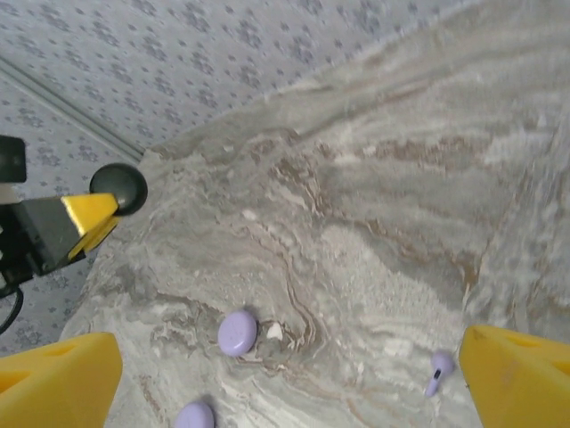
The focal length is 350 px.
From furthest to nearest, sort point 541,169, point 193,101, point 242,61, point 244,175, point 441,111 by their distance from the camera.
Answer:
point 193,101 > point 242,61 > point 244,175 > point 441,111 > point 541,169

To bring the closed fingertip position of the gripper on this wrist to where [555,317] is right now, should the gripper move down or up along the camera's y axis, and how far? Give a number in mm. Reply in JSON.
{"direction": "down", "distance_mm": 36}

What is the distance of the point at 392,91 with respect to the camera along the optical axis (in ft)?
1.446

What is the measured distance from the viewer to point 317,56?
1.862 feet

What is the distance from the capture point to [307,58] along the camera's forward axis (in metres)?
0.574

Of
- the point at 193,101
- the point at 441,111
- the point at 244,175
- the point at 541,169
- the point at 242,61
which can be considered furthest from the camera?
the point at 193,101

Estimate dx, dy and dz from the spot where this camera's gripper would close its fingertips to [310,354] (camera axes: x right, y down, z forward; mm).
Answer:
(22, 99, 240)

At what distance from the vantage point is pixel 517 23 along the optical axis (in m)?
0.376

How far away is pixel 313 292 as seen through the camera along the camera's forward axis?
36.7 centimetres

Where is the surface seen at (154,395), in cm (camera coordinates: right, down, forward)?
(-16.6, 22.8, 43.4)

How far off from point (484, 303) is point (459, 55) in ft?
0.961

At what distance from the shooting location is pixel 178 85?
2.242 feet

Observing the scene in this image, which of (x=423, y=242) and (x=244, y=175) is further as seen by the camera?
(x=244, y=175)

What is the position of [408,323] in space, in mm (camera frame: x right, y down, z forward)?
(104, 92, 294)

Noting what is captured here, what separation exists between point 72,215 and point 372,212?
0.281m

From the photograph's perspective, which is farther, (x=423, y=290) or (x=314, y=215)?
(x=314, y=215)

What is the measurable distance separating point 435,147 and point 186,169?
47.6 centimetres

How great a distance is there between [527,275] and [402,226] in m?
0.112

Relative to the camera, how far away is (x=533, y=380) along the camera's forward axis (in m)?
0.068

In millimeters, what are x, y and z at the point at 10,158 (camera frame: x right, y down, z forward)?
(-239, -49, 298)

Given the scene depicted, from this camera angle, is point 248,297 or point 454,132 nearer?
point 454,132

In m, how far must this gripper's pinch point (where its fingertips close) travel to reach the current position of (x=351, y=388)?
0.238

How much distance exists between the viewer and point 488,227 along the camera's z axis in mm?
292

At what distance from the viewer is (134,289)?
1.915 ft

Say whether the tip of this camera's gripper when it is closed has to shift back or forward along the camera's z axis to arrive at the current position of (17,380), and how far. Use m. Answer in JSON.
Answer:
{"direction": "back", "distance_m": 0.023}

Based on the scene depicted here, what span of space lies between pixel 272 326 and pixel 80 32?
61.7 cm

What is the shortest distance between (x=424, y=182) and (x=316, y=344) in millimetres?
193
